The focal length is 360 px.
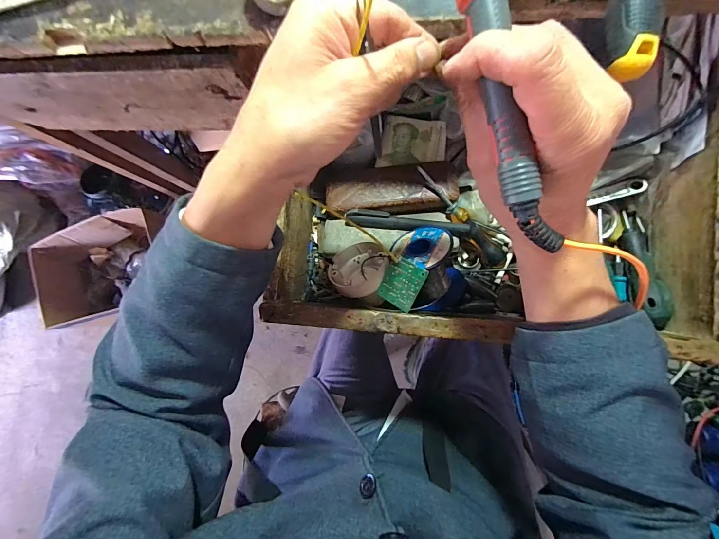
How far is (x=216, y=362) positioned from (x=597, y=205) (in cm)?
39.9

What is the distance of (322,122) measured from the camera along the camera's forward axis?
7.19 inches

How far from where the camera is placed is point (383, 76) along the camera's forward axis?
19.2 centimetres

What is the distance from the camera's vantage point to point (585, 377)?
0.794 feet

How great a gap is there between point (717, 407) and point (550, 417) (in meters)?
0.454

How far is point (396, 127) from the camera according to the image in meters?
0.418

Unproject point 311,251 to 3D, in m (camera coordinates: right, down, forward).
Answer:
(-0.059, -0.022, 0.436)

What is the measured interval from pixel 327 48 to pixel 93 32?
25.5 cm

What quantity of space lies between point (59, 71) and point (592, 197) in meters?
0.602

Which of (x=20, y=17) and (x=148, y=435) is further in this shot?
(x=20, y=17)

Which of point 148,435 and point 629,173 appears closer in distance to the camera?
point 148,435

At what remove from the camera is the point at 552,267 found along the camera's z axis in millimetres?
234

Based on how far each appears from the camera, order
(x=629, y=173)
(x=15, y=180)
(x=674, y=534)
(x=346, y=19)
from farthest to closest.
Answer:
1. (x=15, y=180)
2. (x=629, y=173)
3. (x=674, y=534)
4. (x=346, y=19)

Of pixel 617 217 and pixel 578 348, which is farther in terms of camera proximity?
pixel 617 217

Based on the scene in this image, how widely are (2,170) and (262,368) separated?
2.958ft

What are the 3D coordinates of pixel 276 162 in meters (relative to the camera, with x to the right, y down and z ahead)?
(-0.043, -0.056, 0.186)

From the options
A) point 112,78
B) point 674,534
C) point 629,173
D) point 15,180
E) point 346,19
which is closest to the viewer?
point 346,19

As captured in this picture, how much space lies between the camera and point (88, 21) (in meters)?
0.300

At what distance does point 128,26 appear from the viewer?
294mm

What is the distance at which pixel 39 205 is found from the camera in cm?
108.0

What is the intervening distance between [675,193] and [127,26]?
1.665 feet

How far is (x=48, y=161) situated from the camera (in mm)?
1038

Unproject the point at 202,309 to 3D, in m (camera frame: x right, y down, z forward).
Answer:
(-0.105, 0.027, 0.239)
